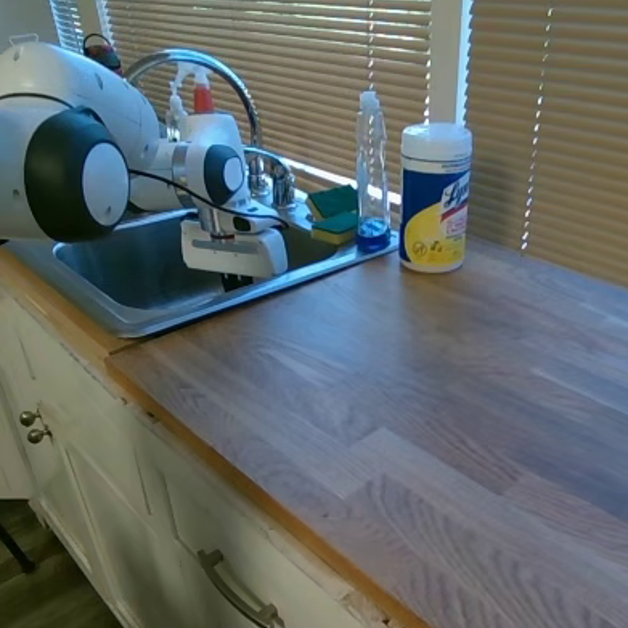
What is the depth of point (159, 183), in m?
0.878
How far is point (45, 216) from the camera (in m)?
0.497
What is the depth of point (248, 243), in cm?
100.5
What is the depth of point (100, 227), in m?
0.529
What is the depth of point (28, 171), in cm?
48.2
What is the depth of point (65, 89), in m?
0.557
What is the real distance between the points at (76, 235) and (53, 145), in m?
0.071
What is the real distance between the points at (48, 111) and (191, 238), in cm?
54.4
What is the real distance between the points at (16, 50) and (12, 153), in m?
0.138
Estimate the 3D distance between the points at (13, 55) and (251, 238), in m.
0.457
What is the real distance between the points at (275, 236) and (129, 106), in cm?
38.3
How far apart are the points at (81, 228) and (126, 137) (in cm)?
17.1
